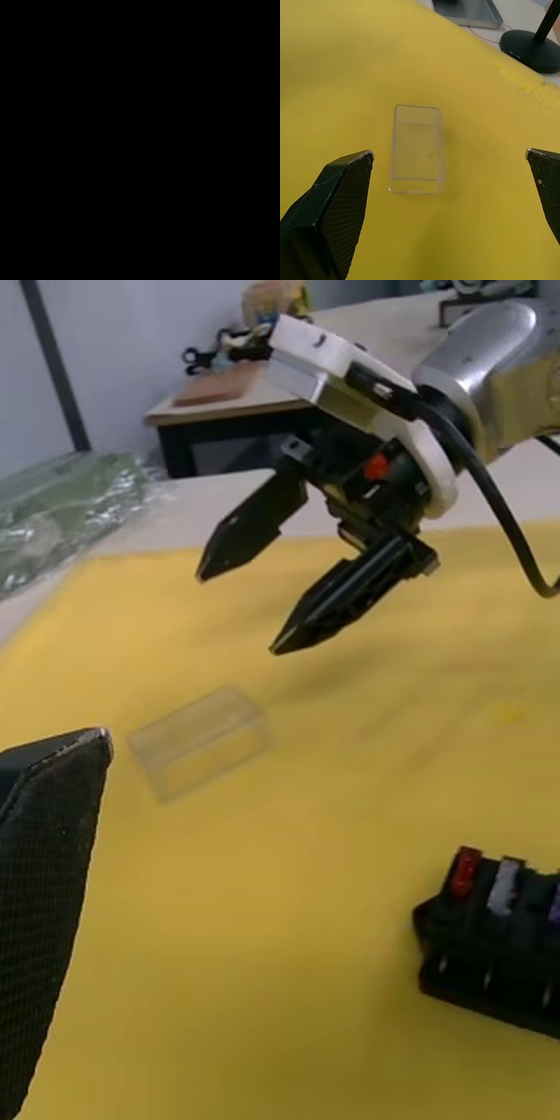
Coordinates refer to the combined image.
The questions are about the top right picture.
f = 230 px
Find which of the spot at pixel 412,132 and the spot at pixel 357,216 lies farther from the camera.
the spot at pixel 412,132
Measure how far the spot at pixel 541,79 and the spot at pixel 357,216 are from each other. Report lengths in m.
0.251 m
Which is closer to the camera if you compare the spot at pixel 326,176 and the spot at pixel 518,66?
the spot at pixel 326,176
